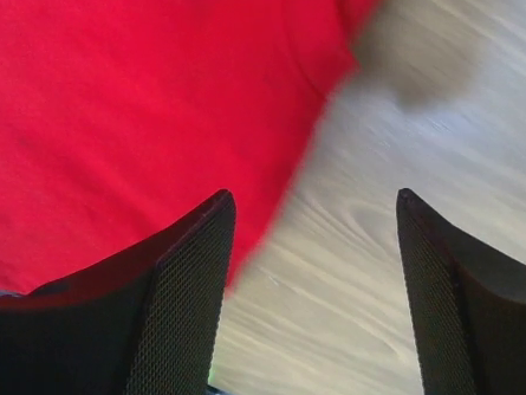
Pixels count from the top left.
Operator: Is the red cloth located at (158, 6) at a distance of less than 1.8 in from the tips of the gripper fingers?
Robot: no
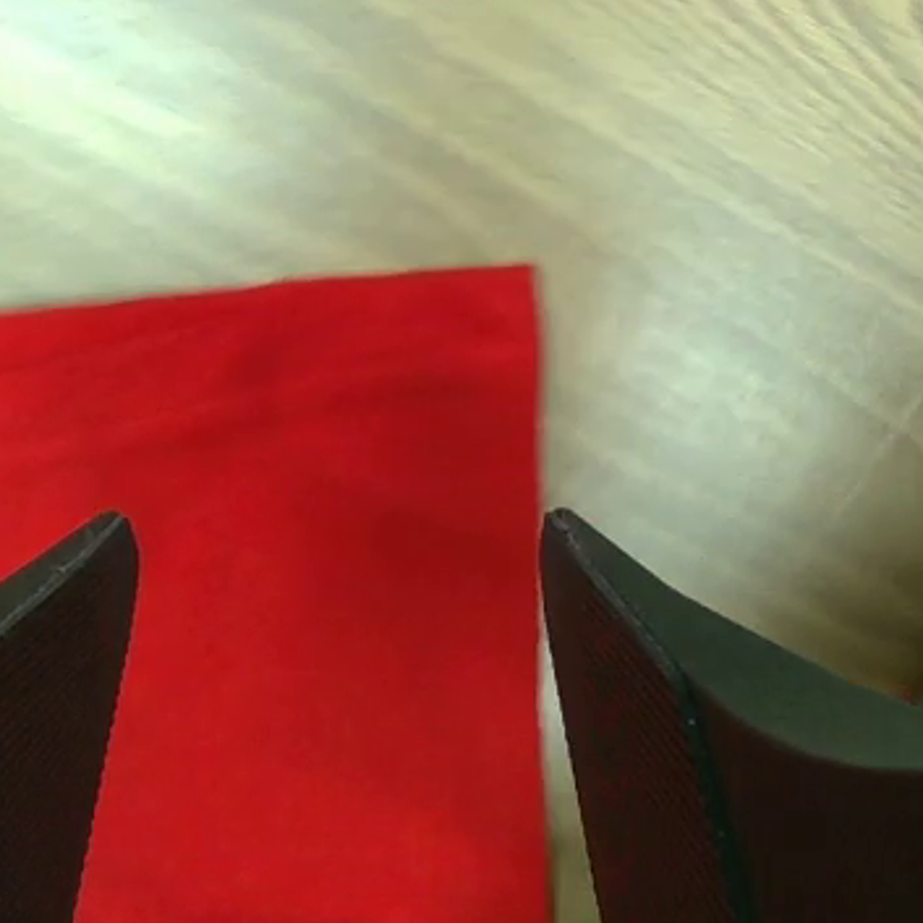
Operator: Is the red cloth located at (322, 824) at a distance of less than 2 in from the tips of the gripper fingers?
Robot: no
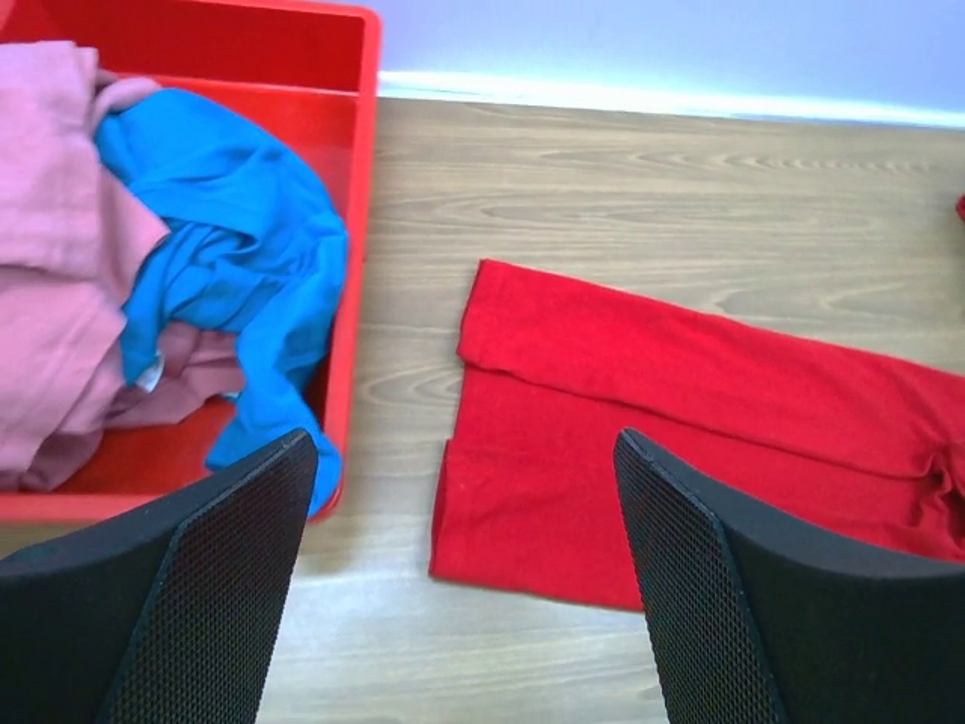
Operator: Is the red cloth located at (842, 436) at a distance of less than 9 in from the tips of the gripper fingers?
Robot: no
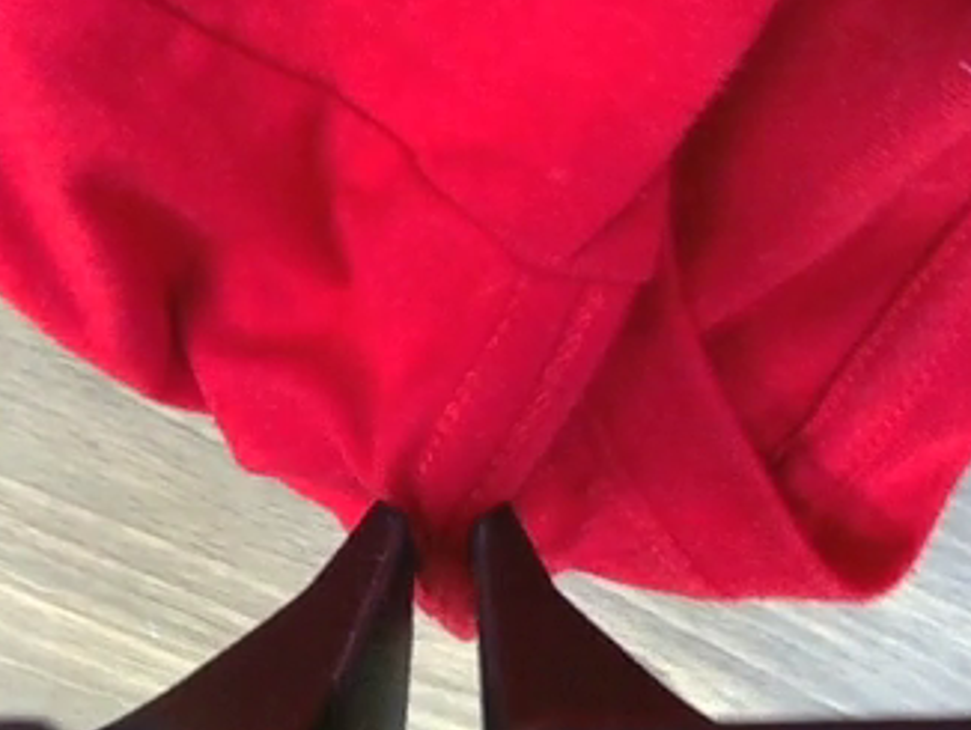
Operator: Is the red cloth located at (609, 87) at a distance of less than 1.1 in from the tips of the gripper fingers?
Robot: no
